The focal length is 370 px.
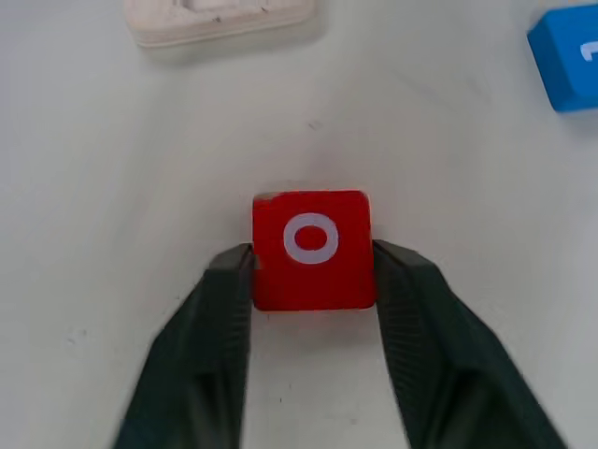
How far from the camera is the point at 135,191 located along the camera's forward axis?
117mm

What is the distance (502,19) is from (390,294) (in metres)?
0.11

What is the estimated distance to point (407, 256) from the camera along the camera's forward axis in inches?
3.35

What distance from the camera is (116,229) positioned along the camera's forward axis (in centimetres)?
11.4

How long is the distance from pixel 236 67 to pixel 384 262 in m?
0.08

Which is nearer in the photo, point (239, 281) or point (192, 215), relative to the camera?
point (239, 281)

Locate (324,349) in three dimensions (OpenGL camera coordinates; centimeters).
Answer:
(0.8, -3.4, -10.1)

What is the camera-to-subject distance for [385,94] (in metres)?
0.12

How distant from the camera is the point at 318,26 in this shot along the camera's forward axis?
12.6cm

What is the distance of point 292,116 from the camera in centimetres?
12.0

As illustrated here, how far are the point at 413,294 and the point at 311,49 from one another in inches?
3.62

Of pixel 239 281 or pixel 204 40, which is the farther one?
pixel 204 40

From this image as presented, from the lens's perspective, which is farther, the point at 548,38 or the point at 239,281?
the point at 548,38

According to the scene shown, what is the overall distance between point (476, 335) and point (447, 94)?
0.09 meters

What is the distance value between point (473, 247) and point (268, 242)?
62mm

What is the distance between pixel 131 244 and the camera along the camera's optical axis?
0.371 ft

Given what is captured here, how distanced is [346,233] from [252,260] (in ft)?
0.08

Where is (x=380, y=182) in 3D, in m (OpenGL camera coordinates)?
(0.027, 0.013, -0.115)

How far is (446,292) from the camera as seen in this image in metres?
0.07

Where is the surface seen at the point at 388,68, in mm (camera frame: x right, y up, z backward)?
(32, 52, -123)

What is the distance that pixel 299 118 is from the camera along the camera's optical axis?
0.12m
